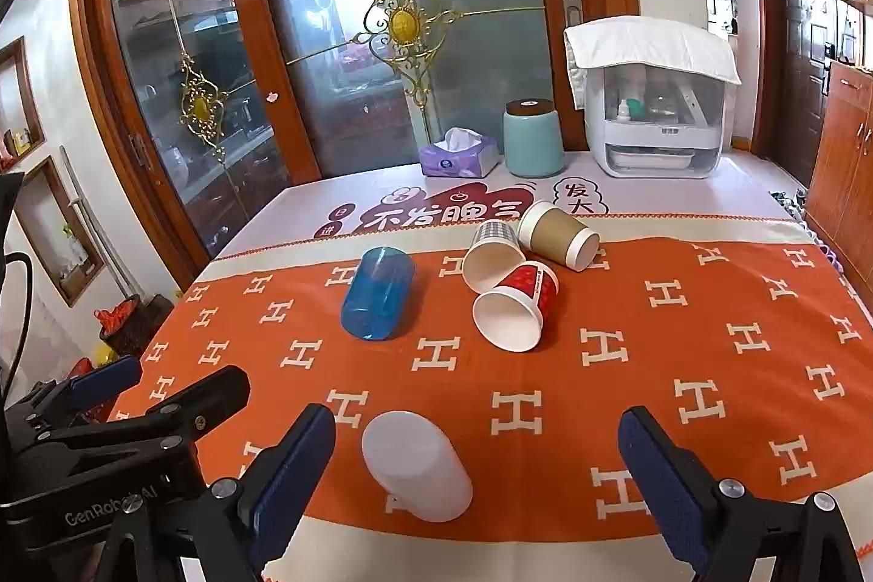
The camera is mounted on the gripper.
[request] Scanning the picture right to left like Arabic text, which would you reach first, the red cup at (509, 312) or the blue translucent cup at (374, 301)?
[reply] the red cup
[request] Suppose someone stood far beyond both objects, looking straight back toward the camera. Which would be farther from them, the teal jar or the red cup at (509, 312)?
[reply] the red cup
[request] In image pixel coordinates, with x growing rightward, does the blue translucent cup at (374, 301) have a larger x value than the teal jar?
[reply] no
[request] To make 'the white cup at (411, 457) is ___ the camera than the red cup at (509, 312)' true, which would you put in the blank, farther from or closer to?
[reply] closer to
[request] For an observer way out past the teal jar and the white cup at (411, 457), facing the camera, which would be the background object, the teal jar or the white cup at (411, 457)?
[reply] the white cup
